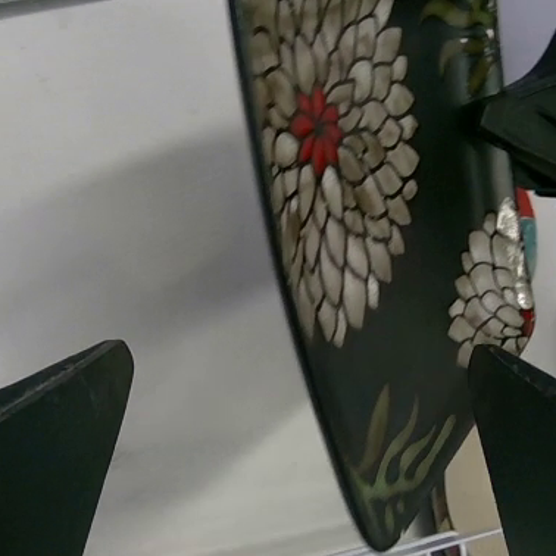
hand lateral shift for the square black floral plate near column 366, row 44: Right: 22 mm.
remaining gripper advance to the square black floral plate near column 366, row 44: 120 mm.
